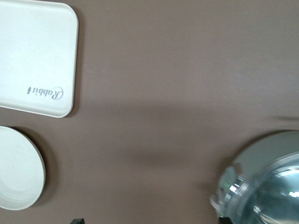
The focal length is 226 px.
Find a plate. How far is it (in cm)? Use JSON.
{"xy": [10, 168], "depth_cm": 53.7}
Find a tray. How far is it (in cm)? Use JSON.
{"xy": [25, 54], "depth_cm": 46.9}
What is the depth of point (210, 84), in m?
0.41
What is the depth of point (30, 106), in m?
0.49
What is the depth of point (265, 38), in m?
0.38
